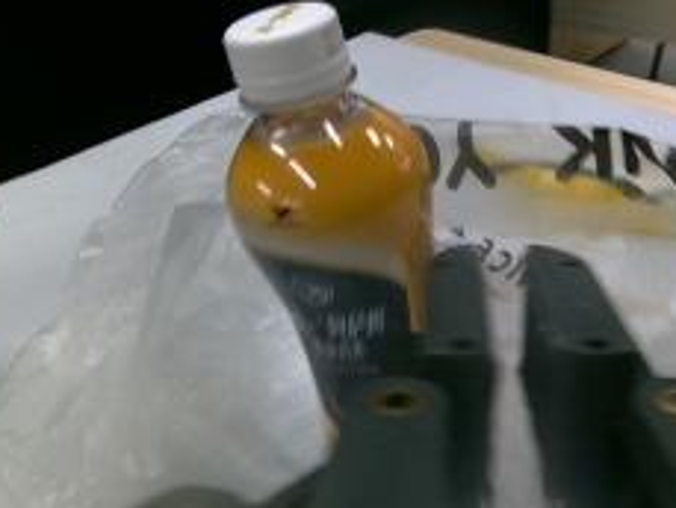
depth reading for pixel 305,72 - 15.8 centimeters
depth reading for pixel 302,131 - 16.6 centimeters
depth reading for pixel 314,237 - 16.7 centimeters
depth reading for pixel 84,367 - 32.9 centimeters
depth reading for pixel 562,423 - 7.0 centimeters
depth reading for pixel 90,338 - 34.3 centimeters
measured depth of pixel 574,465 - 7.0 centimeters
